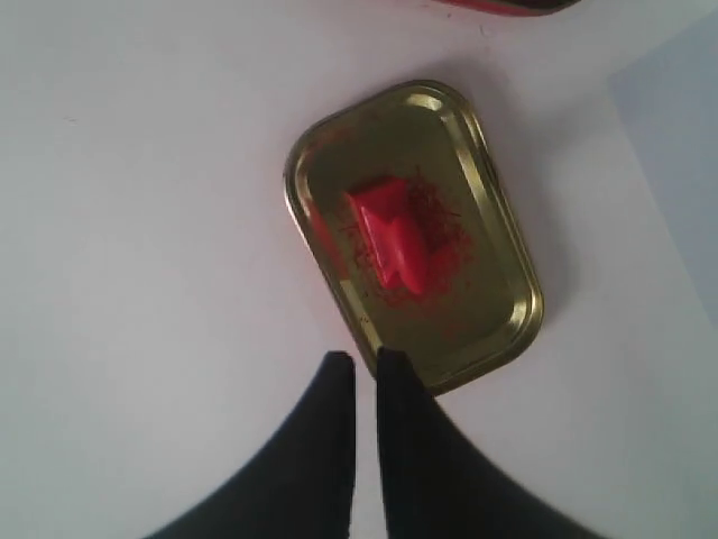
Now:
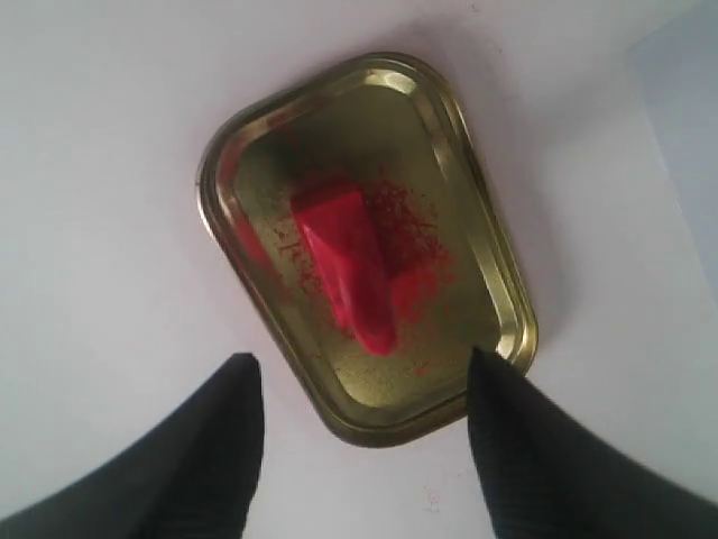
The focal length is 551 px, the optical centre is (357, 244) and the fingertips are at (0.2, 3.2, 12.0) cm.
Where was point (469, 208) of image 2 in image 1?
[486, 202]
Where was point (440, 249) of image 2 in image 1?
[463, 234]
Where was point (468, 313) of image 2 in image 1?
[485, 288]
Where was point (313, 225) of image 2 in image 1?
[368, 206]
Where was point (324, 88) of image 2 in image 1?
[376, 107]
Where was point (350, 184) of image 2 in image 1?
[395, 179]
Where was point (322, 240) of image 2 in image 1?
[375, 217]
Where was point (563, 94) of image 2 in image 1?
[560, 113]
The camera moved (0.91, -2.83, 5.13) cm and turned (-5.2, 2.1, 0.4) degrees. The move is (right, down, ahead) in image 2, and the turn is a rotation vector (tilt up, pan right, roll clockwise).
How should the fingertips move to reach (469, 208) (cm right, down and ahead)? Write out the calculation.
Same point in image 1: (486, 202)
Lens distortion: small
With the camera's turn undone = (486, 202) rotated by (5.2, -2.1, -0.4) degrees = (466, 151)
Shift in y = 151 - 208 = -57 px
Pixels from centre = 151 - 244 = -93 px
Depth = (focal length · move down - pixels from centre · move ahead) / shift = (551 · (-2.83) - (-93) · 5.13) / (-57) = (-1559.33 - (-477.09)) / (-57) = -1082.24 / (-57) = 19.0 cm
Right of the camera = (x - centre x) · depth / focal length = (469 - 357) · 19.0 / 551 = 3.9 cm
Down from the camera = (y - centre y) · depth / focal length = (208 - 244) · 19.0 / 551 = -1.2 cm
Offset = (right, down, depth) - fingertips = (3.9, -1.2, 19.0) - (0.2, 3.2, 12.0) = (3.7, -4.4, 7.0) cm
If I closed now, would that point be between the fingertips? no
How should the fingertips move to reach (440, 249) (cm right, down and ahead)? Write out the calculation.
Same point in image 1: (463, 234)
Lens distortion: small
With the camera's turn undone = (463, 234) rotated by (5.2, -2.1, -0.4) degrees = (442, 183)
Shift in y = 183 - 249 = -66 px
Pixels from centre = 183 - 244 = -61 px
Depth = (focal length · move down - pixels from centre · move ahead) / shift = (551 · (-2.83) - (-61) · 5.13) / (-66) = (-1559.33 - (-312.93)) / (-66) = -1246.4 / (-66) = 18.9 cm
Right of the camera = (x - centre x) · depth / focal length = (440 - 357) · 18.9 / 551 = 2.8 cm
Down from the camera = (y - centre y) · depth / focal length = (249 - 244) · 18.9 / 551 = 0.2 cm
Offset = (right, down, depth) - fingertips = (2.8, 0.2, 18.9) - (0.2, 3.2, 12.0) = (2.6, -3.0, 6.9) cm
If I closed now, would that point be between the fingertips? no
